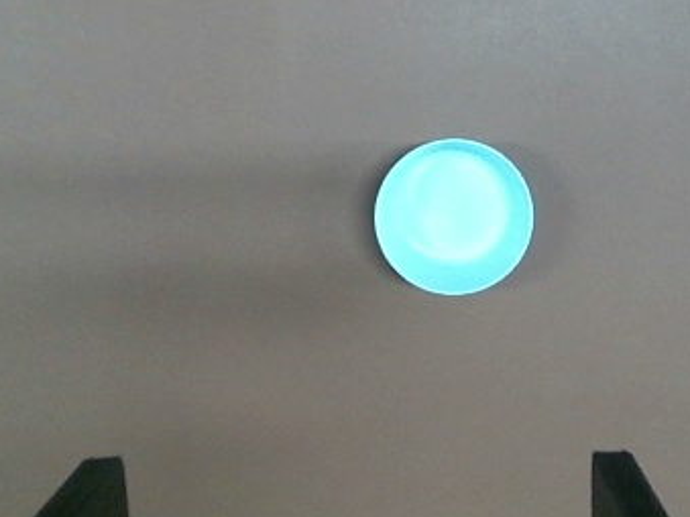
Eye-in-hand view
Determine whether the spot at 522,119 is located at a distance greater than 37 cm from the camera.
Yes

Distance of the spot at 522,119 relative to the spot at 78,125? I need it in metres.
0.356

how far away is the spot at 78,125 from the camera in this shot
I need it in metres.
0.646

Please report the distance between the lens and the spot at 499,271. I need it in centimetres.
61.0

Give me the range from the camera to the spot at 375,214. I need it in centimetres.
61.1

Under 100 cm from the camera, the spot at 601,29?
Yes

